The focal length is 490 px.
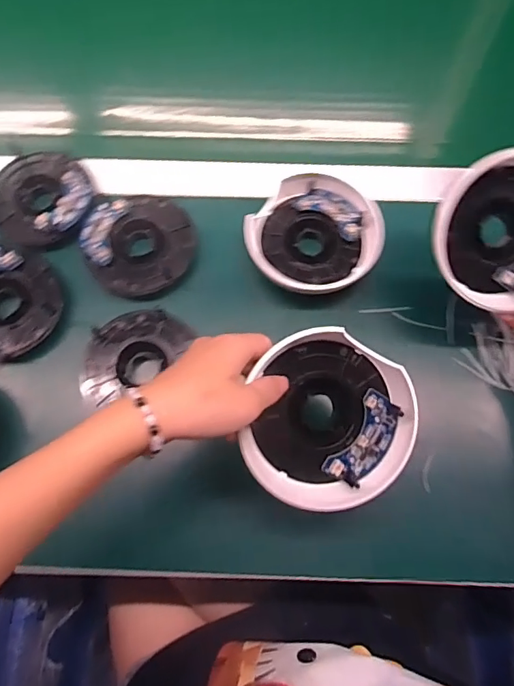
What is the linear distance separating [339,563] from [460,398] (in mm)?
181

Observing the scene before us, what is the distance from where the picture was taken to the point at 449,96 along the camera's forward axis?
3.027 feet

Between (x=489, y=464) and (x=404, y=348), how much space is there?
0.400 feet

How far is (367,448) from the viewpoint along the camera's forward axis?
1.108 ft

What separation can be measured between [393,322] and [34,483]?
332 millimetres

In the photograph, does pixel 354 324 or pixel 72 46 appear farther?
pixel 72 46

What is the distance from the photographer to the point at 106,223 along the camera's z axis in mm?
458

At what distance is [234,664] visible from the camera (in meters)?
0.35

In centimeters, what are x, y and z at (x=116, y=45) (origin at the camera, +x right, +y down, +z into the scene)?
(-27.0, -57.1, 94.0)

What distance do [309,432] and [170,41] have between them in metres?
0.91

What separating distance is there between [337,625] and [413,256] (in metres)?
0.37

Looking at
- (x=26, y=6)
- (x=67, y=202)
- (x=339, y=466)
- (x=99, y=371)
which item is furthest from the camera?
(x=26, y=6)

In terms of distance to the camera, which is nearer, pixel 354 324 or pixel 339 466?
pixel 339 466

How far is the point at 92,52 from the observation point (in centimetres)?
94.1

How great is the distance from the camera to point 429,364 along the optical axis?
1.472 ft

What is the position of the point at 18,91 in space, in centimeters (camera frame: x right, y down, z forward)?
(-46.5, -48.9, 95.4)

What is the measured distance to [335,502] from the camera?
321 mm

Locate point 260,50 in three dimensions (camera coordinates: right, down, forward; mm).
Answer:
(6, -564, 945)

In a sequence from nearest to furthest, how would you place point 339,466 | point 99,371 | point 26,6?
point 339,466 → point 99,371 → point 26,6

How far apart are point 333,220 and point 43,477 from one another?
1.071ft

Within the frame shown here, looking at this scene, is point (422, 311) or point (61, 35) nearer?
point (422, 311)

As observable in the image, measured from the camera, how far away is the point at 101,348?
1.415 feet

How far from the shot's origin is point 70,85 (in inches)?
38.10
